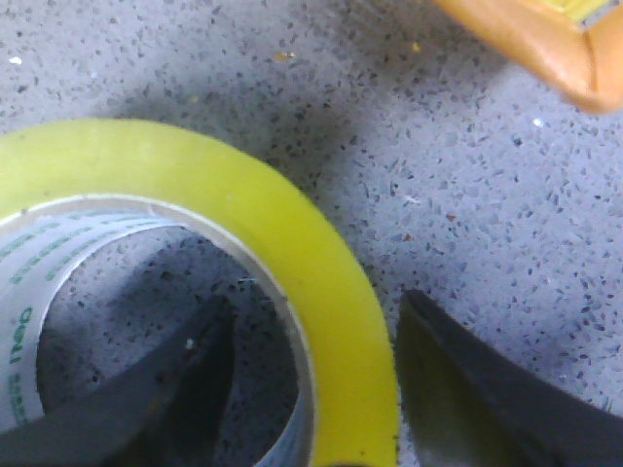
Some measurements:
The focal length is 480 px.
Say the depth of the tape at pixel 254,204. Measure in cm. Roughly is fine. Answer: That's 9 cm.
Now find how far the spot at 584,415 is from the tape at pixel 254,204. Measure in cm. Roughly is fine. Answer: Best guess: 6 cm.
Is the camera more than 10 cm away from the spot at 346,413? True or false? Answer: false
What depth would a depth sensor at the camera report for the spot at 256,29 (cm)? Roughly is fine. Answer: It's roughly 14 cm from the lens.
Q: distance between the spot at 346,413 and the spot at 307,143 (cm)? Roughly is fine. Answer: ~8 cm
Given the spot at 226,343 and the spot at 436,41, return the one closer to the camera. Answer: The spot at 226,343 is in front.
